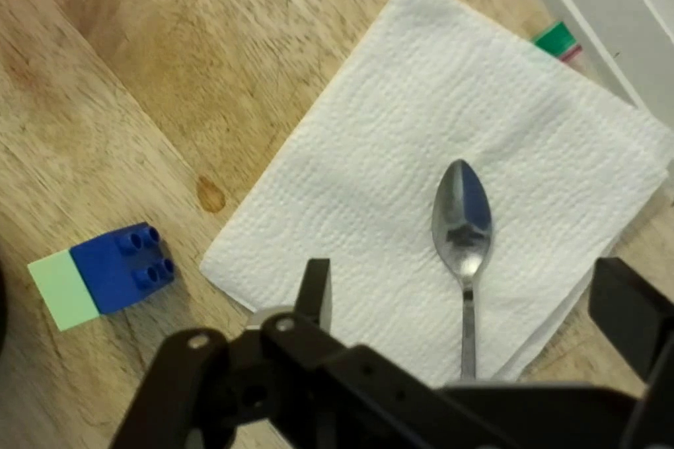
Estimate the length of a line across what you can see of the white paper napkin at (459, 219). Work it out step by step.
True span ≈ 14.8 cm
Opposite edges: (308, 111), (575, 301)
Span in the image = √((575 − 308)² + (301 − 111)²) = 328 px
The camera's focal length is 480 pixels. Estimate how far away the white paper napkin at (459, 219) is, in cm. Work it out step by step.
Distance from the camera = focal length × true span / span in the image = 480 × 14.8 / 328 = 21.7 cm
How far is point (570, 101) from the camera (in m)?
0.207
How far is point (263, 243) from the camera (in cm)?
22.5
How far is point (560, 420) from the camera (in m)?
0.087
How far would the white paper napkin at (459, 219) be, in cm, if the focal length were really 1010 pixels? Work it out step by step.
Distance from the camera = focal length × true span / span in the image = 1010 × 14.8 / 328 = 45.6 cm
